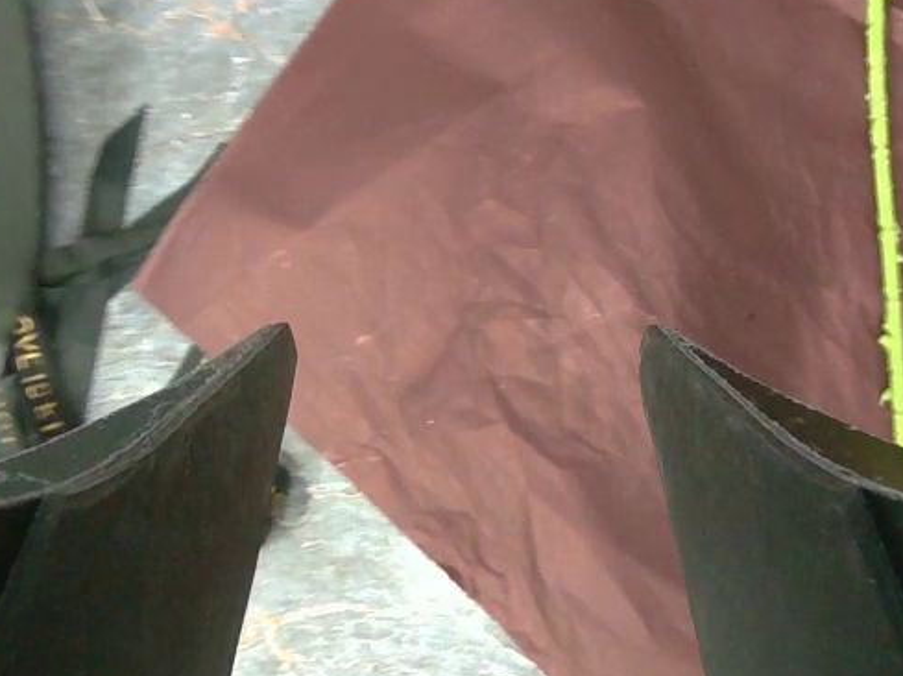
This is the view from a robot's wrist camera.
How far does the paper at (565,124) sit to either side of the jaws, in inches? 1.5 inches to the right.
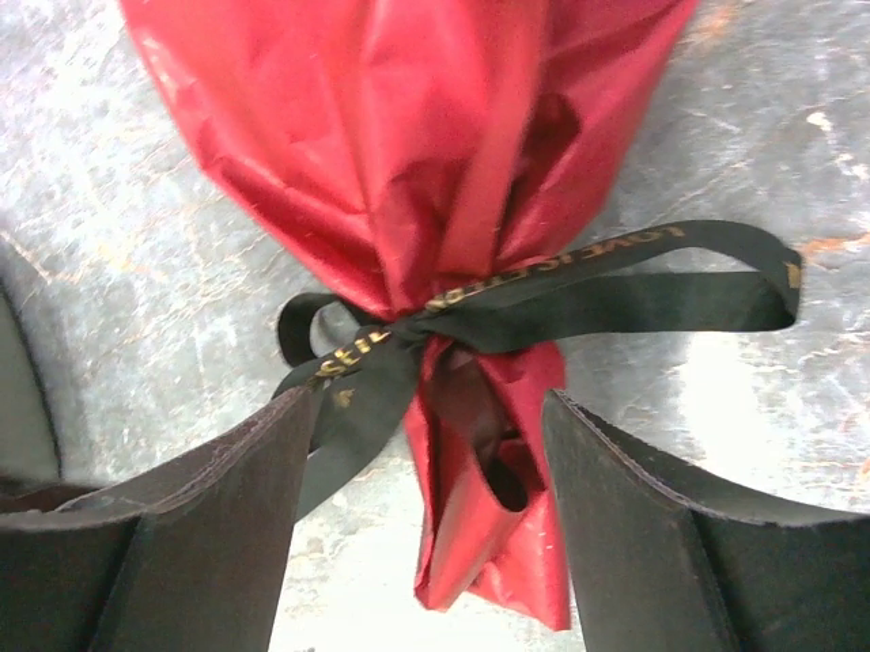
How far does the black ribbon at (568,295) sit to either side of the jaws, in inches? 2.1 inches to the right.
